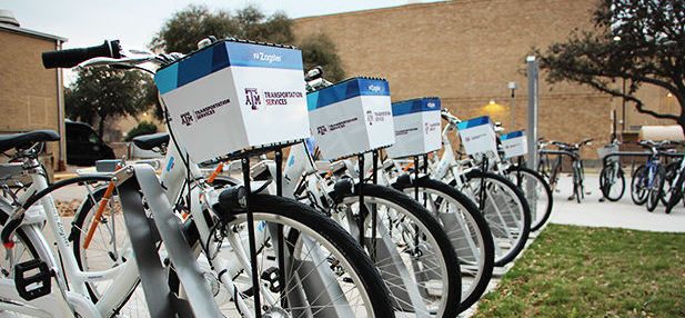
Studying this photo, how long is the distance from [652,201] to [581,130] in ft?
49.9

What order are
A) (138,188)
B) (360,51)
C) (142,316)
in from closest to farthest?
(138,188)
(142,316)
(360,51)

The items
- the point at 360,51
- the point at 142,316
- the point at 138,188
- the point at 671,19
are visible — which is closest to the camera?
the point at 138,188

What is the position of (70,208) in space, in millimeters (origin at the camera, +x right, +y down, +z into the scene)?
(-2882, 524, 5012)

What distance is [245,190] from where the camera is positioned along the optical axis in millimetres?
1323

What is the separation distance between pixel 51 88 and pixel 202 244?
4.87 m

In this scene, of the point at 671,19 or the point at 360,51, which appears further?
the point at 360,51

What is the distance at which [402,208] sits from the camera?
6.59 feet

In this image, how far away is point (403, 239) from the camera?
8.29ft

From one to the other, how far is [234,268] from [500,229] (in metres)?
2.72

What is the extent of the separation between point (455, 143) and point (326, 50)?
7119 mm

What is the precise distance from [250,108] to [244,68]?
10cm

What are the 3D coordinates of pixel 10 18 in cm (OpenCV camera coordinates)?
(-334, -142, 477)

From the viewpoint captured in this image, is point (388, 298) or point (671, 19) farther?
point (671, 19)

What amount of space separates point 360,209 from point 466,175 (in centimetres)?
186

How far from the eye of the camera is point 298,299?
176 centimetres

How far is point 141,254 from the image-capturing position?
4.99 feet

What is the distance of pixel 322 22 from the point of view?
24.1 m

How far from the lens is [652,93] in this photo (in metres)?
35.0

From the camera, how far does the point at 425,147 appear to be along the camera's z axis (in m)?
2.51

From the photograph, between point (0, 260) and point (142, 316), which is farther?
point (142, 316)

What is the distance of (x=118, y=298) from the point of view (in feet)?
5.50

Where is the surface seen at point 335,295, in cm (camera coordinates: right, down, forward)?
(-2, 50, 175)
